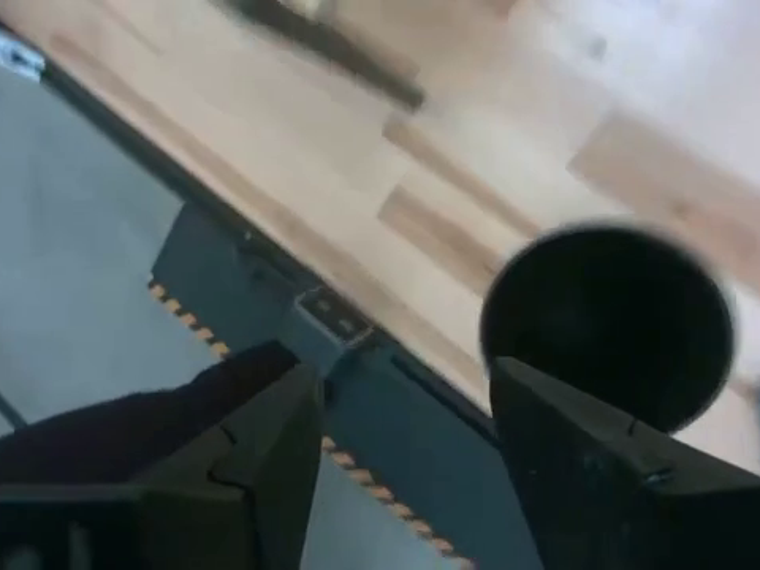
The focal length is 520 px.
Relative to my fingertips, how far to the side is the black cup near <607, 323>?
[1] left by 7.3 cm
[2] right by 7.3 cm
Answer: [2]
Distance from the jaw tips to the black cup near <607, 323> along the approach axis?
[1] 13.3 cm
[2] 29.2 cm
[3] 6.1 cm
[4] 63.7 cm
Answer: [3]
